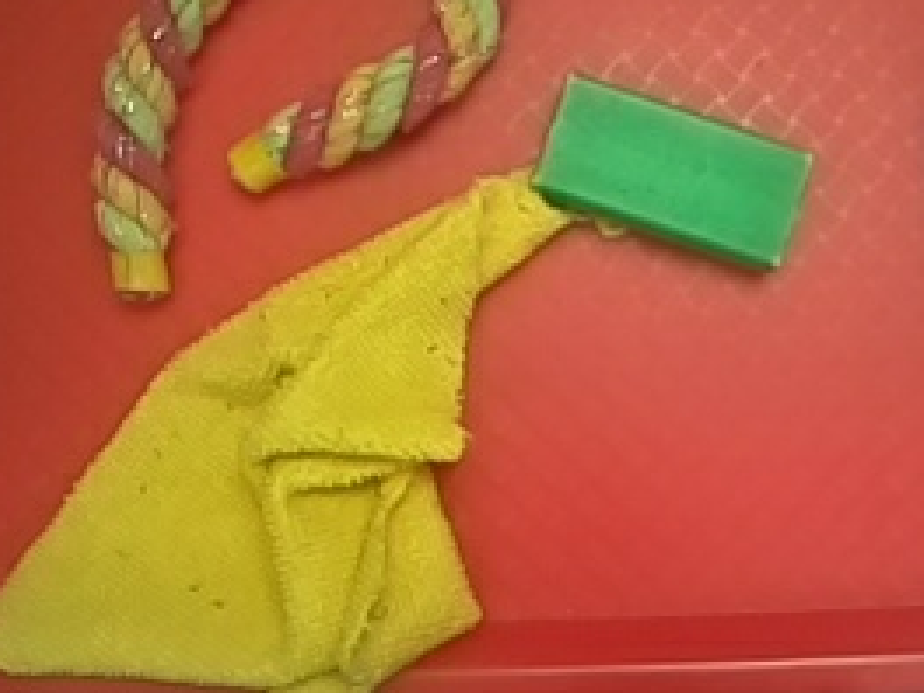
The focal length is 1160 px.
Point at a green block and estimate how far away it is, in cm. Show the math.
Location: (670, 166)
Endpoints: (549, 135), (799, 214)
Size in the image = sqrt((799 - 549)**2 + (214 - 135)**2) = 262 px
Actual size ~ 5.8 cm
Depth = focal length * actual size / size in the image = 1160 * 5.8 / 262 = 25.7 cm
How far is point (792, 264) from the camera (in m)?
0.269
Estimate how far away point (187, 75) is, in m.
0.269
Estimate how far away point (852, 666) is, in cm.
25.3
